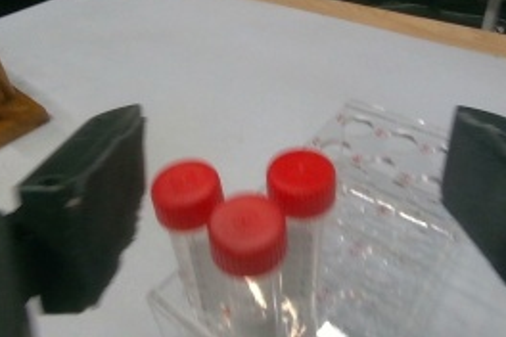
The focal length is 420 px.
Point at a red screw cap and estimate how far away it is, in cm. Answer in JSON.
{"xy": [186, 186], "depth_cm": 12.2}
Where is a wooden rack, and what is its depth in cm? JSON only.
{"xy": [8, 113], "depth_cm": 36.6}
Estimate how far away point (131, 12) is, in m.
0.581
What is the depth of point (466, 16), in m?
1.890
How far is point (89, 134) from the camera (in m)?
0.080
